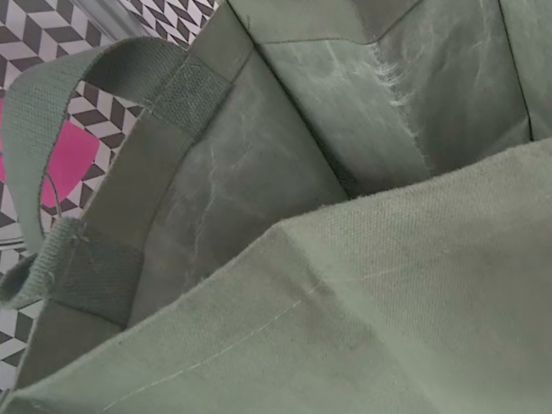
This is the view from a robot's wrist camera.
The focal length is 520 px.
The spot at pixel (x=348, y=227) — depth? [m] 0.148
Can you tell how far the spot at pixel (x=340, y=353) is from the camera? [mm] 179
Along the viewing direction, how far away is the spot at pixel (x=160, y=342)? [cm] 18.2
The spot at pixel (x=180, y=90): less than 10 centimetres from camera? no
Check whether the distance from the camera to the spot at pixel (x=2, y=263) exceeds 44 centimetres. yes
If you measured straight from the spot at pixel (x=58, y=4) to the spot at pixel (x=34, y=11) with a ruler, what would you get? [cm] 2.8
